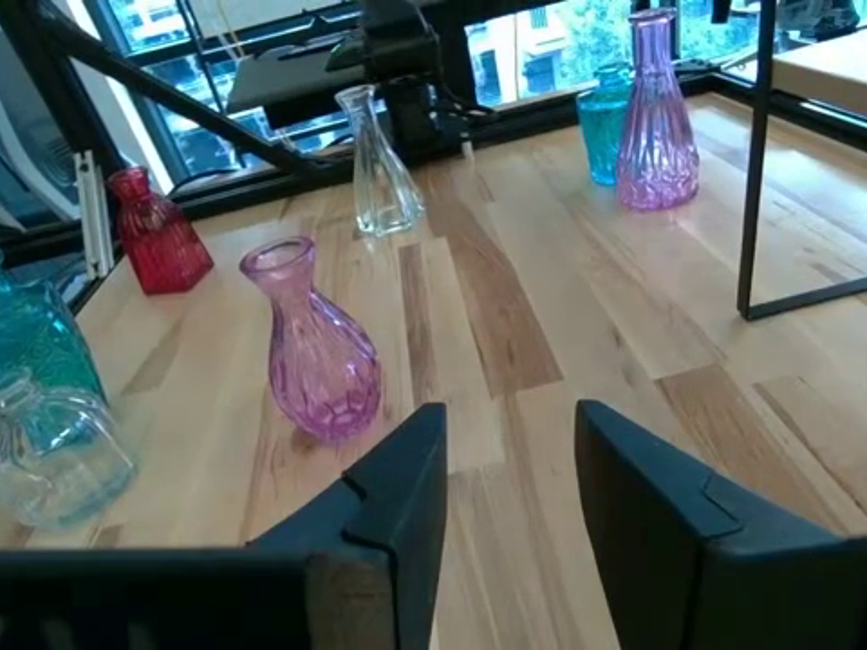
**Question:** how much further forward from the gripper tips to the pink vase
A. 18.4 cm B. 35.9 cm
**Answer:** A

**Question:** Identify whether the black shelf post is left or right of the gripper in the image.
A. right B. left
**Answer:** A

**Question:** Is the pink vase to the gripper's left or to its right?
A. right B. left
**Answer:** B

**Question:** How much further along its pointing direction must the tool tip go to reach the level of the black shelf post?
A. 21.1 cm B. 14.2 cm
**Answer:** A

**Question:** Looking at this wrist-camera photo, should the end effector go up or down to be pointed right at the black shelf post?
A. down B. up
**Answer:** B

